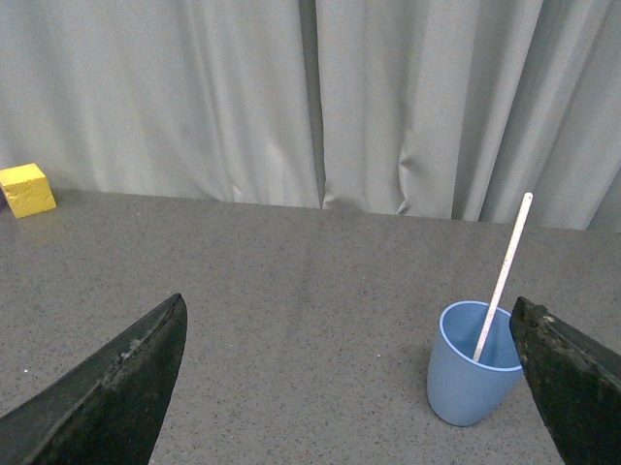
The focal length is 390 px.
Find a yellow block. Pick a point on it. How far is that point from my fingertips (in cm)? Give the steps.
Where the fingertips would meet: pixel (344, 319), depth ≈ 10.2 cm
Yellow block: pixel (26, 189), depth ≈ 61.3 cm
Ahead = object depth - fingertip depth = 61.3 - 10.2 = 51.1 cm
Right of the fingertips ≈ -46.2 cm
Down from the fingertips ≈ -9.9 cm
Straight-line distance = √(ahead² + right² + down²) = √(51.1² + (-46.2)² + (-9.9)²) = 69.6 cm
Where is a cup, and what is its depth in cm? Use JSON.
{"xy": [468, 372], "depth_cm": 31.1}
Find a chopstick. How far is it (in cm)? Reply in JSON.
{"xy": [505, 274], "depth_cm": 31.1}
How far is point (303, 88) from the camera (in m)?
0.58
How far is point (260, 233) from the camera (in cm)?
63.4
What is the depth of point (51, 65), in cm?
57.9
